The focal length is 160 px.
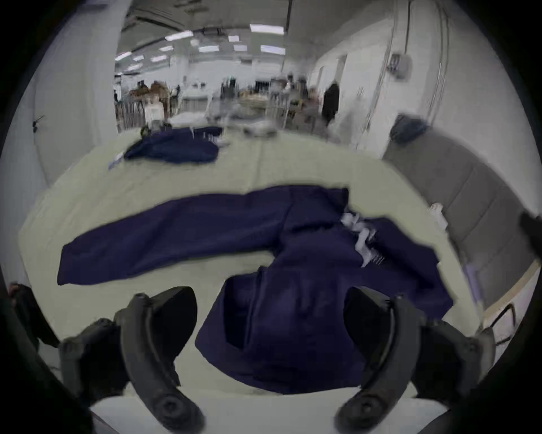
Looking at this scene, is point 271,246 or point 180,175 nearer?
point 271,246

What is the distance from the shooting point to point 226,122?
737 millimetres

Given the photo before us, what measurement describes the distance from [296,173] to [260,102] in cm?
460.2

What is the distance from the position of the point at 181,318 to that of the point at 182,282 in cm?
13.1

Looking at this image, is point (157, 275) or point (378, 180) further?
point (378, 180)

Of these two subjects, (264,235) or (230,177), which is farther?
(230,177)

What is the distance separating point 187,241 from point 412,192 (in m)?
0.900

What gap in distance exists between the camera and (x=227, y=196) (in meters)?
0.305

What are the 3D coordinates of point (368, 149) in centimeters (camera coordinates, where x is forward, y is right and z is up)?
(197.3, 145.4, 101.4)

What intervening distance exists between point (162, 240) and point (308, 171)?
17.21 inches

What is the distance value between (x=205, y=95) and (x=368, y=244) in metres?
1.921

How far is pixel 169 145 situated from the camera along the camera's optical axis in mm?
414

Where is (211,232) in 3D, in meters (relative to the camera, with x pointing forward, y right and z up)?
(0.234, -0.090, -0.023)

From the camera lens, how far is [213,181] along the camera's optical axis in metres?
0.364

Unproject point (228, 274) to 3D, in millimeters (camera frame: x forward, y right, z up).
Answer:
(208, -58, -78)

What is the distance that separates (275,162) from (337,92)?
111.15 inches

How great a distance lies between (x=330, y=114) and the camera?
2317 mm

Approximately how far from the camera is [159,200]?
0.950 feet

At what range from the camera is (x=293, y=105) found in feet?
10.956

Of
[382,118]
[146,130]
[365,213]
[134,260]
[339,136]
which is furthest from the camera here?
[339,136]

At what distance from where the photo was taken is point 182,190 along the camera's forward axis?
322mm

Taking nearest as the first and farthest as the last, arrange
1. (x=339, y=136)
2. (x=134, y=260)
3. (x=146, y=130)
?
(x=134, y=260) < (x=146, y=130) < (x=339, y=136)

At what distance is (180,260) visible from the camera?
8.10 inches
